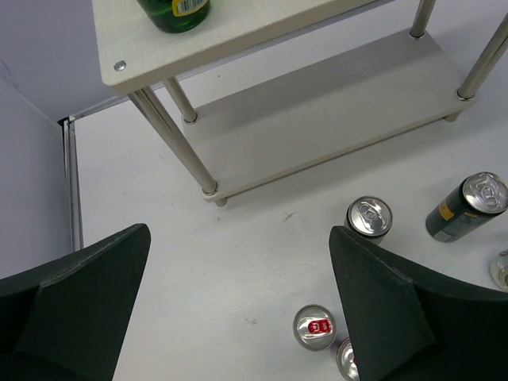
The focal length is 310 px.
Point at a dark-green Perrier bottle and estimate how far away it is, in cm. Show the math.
Position in the image: (175, 16)
Endpoints: (148, 16), (205, 16)
Size in pixels = 205 - 148 = 57 px
True size ≈ 5.1 cm
Distance from the camera = focal length * true size / size in pixels = 310 * 5.1 / 57 = 27.7 cm
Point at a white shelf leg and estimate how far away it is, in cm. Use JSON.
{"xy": [171, 85], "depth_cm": 50.5}
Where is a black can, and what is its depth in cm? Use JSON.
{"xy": [479, 200], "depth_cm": 37.3}
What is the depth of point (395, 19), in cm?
69.4
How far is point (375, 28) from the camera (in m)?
0.693
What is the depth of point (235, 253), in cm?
55.2
